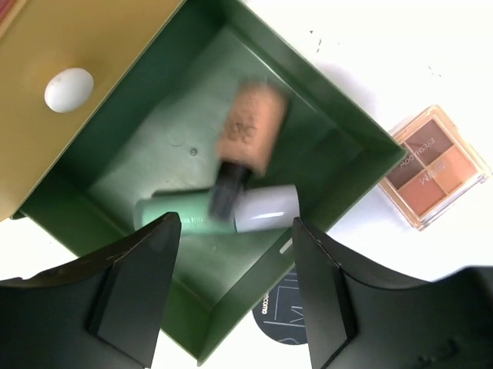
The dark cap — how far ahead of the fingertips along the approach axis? About 4 centimeters along the axis.
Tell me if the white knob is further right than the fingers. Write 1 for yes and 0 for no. 0
